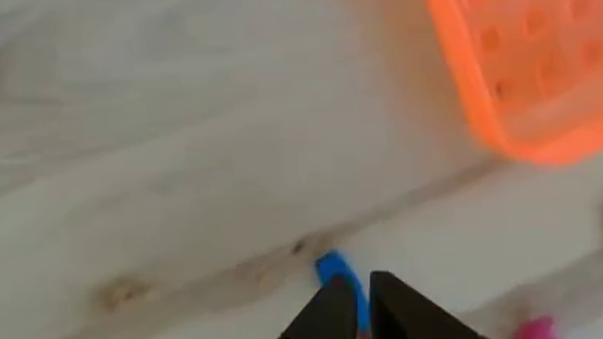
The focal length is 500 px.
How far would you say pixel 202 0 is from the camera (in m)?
0.16

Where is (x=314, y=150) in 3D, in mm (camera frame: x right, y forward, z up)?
(5, 174, 6)

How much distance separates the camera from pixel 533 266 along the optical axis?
0.628ft

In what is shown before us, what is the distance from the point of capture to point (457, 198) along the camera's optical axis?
0.602ft

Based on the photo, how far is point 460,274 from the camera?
187mm

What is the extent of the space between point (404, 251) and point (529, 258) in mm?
51

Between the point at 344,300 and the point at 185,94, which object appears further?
the point at 185,94

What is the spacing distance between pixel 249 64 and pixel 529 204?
0.380ft

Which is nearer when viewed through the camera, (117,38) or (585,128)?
(117,38)

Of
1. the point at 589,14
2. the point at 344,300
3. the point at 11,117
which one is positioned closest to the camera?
the point at 344,300

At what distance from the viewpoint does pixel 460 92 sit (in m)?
0.18

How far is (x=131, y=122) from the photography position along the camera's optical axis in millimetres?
163

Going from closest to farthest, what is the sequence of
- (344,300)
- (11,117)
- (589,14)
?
(344,300) → (11,117) → (589,14)

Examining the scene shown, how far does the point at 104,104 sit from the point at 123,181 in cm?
2.5

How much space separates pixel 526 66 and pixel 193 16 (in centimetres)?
11.7

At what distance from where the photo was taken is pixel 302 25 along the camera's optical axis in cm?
16.9

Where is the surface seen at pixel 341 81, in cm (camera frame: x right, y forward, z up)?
(1.4, 17.3, 3.0)

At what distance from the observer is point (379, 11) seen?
0.564 ft

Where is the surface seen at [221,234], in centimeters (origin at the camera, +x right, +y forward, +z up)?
(-2.7, 17.1, -2.2)

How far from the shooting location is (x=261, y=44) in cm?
16.8

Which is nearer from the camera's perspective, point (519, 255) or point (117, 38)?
point (117, 38)

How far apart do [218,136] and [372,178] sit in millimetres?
55
